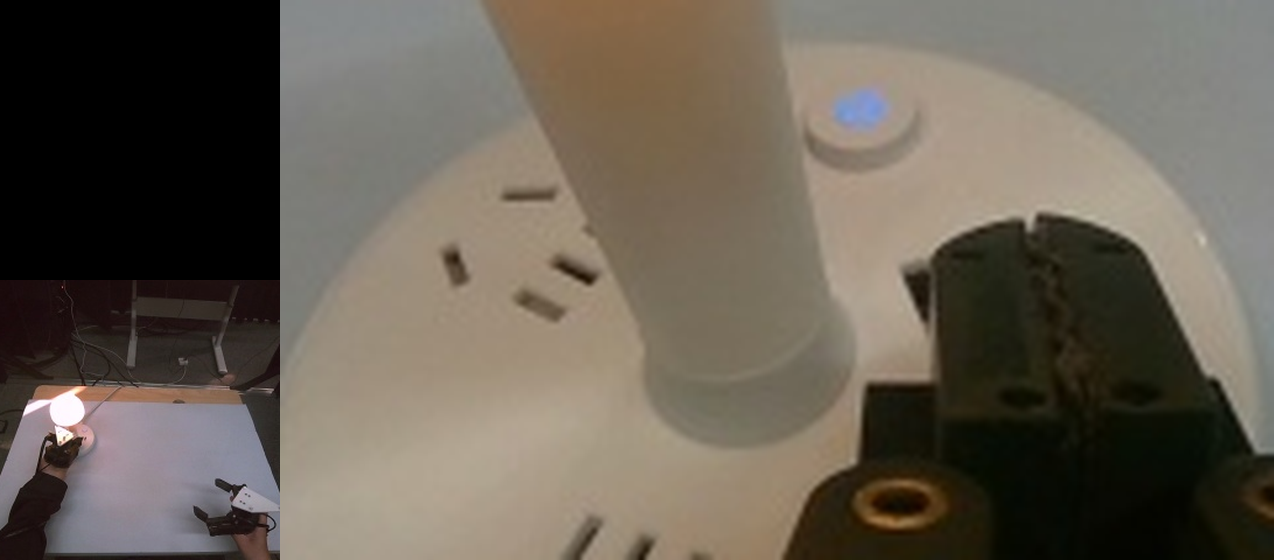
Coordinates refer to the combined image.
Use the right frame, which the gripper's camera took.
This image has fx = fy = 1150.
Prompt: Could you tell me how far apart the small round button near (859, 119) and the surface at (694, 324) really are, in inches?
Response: Just about 2.0 in.

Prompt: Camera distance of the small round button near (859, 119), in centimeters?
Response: I'd say 15.4 cm.

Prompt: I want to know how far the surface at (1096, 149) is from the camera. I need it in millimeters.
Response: Maybe 147 mm.

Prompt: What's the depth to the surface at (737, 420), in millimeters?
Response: 126 mm from the camera.

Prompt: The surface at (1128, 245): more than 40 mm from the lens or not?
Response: yes

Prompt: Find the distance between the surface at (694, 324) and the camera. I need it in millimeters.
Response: About 117 mm.

